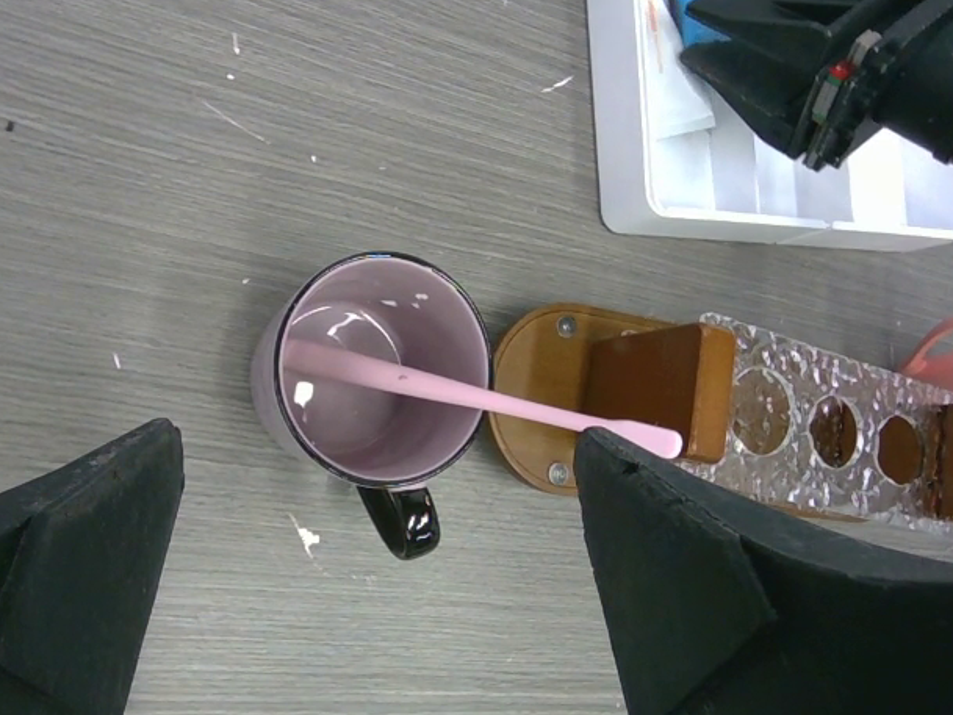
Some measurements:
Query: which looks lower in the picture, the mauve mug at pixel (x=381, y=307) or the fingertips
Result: the fingertips
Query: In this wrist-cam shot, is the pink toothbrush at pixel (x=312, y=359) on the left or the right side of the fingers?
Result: left
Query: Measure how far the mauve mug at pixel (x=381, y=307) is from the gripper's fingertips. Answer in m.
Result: approximately 0.165 m
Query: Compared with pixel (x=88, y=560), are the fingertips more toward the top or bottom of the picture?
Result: top
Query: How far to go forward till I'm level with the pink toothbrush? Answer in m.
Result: approximately 0.107 m
